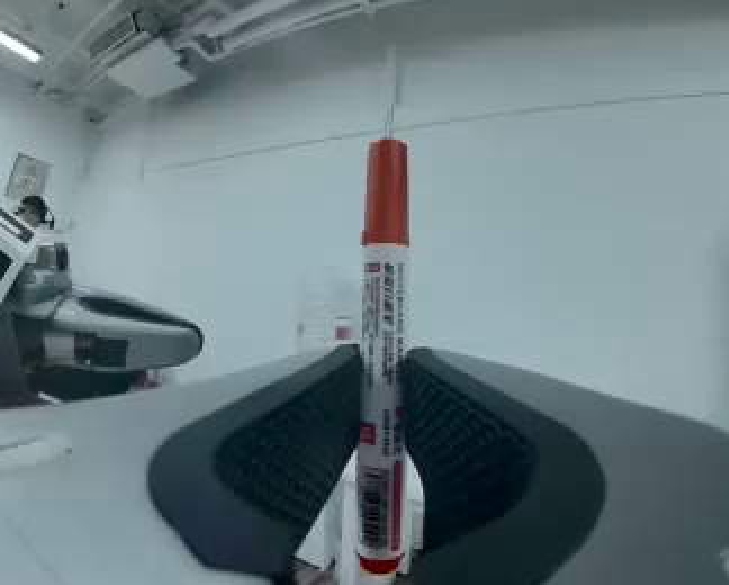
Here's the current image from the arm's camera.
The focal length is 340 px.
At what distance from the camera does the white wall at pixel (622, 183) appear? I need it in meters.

1.11 m

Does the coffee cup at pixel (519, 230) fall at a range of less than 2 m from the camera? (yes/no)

I can't tell, because I don't see any coffee cup.

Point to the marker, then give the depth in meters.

(379, 363), 0.11 m

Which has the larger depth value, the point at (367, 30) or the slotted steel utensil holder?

I don't see any slotted steel utensil holder in this image.

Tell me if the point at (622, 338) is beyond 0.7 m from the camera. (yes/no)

yes

